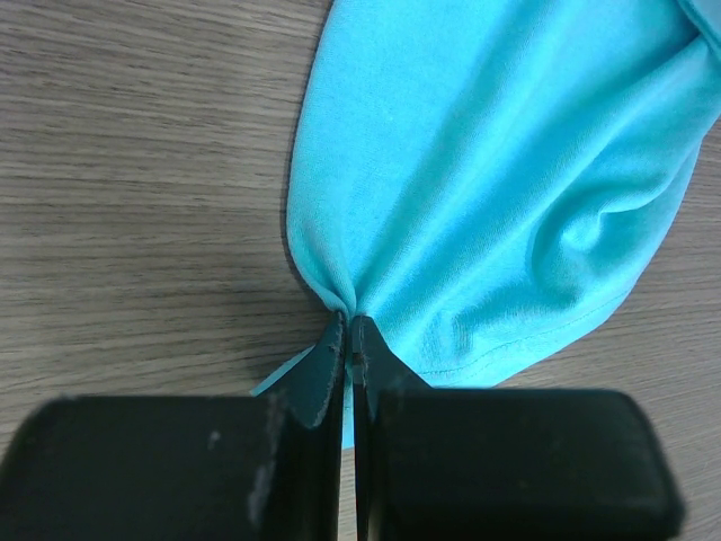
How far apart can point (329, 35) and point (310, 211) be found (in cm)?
5.2

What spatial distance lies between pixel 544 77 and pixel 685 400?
209 mm

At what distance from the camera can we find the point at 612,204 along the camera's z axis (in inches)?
6.66

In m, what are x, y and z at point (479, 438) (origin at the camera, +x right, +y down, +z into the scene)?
(0.008, 0.012, 0.032)

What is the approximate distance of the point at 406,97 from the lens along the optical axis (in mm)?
144

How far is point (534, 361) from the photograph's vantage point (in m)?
0.179

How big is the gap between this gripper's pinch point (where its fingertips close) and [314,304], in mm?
15

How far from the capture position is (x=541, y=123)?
164mm

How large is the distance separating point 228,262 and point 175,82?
5.1 cm

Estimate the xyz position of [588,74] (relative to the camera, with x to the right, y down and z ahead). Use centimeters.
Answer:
(8.6, -7.5, 16.6)

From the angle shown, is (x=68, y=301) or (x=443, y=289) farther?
(x=443, y=289)

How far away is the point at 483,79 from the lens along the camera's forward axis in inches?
5.94

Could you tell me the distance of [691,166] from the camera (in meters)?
0.183

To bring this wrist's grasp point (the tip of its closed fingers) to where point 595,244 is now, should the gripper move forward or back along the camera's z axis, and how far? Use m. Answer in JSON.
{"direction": "forward", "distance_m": 0.024}

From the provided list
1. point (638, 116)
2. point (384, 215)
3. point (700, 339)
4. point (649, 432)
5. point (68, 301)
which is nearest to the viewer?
point (649, 432)

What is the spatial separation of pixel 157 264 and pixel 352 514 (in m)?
0.119

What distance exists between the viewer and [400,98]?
0.470 ft

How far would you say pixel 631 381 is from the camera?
0.226 metres

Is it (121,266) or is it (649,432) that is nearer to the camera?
(649,432)

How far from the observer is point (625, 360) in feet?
0.727

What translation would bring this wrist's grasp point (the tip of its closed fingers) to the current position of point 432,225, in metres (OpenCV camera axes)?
(0.028, -0.034, 0.003)

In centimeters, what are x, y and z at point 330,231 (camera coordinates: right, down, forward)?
(-1.0, -1.3, 14.1)

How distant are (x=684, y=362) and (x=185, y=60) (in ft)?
0.923

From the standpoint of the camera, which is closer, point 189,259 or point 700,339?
point 189,259

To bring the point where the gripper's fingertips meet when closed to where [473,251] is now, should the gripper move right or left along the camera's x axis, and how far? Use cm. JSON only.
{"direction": "right", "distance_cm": 4.4}

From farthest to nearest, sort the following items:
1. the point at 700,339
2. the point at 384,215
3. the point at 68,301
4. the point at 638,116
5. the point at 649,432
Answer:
the point at 700,339, the point at 638,116, the point at 384,215, the point at 68,301, the point at 649,432

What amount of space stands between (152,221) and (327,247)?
0.051 m
